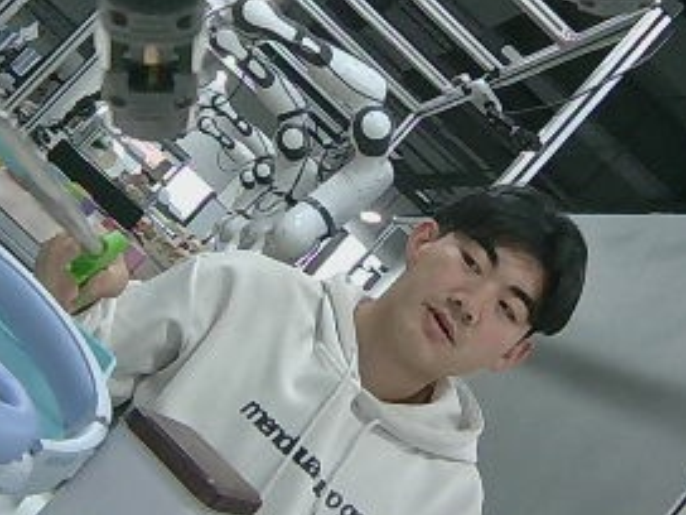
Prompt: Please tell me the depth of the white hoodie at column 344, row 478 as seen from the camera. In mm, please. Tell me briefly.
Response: The depth of the white hoodie at column 344, row 478 is 1329 millimetres.

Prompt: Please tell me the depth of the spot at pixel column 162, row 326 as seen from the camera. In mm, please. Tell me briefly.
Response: The depth of the spot at pixel column 162, row 326 is 1363 millimetres.

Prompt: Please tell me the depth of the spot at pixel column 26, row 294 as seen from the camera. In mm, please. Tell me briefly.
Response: The depth of the spot at pixel column 26, row 294 is 598 millimetres.

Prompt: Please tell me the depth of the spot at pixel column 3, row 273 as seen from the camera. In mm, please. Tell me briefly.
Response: The depth of the spot at pixel column 3, row 273 is 599 millimetres.

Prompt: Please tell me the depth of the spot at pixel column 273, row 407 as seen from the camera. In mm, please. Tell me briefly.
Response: The depth of the spot at pixel column 273, row 407 is 1331 millimetres.

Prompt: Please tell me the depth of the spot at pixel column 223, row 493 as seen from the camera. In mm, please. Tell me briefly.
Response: The depth of the spot at pixel column 223, row 493 is 527 millimetres.

